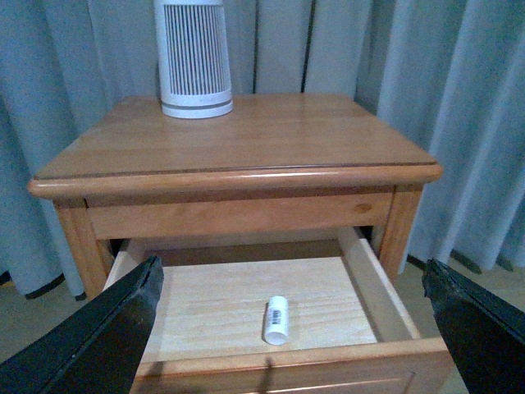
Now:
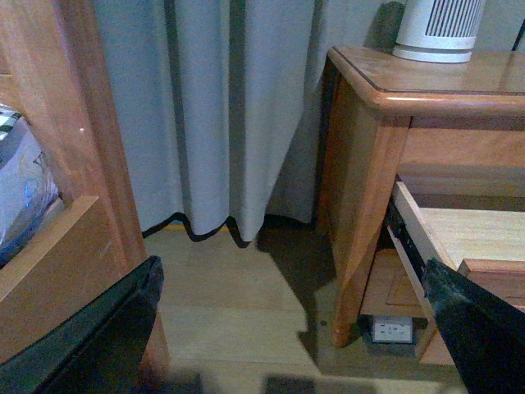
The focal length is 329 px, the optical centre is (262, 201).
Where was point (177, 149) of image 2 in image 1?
hidden
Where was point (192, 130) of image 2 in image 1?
hidden
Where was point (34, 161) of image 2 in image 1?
out of view
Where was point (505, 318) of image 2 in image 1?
on the gripper
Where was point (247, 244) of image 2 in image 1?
hidden
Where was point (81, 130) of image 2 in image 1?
out of view
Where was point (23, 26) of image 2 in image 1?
out of view
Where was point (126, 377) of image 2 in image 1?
on the gripper
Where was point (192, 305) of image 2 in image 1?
out of view
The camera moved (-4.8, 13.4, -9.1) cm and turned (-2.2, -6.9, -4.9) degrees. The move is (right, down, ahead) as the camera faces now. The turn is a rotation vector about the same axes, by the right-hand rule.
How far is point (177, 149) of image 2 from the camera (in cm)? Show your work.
Same point in image 1: hidden, so can't triangulate
Depth by eye ~ 82.1 cm
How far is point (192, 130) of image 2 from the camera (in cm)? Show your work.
Same point in image 1: hidden, so can't triangulate
Depth by eye ~ 73.4 cm
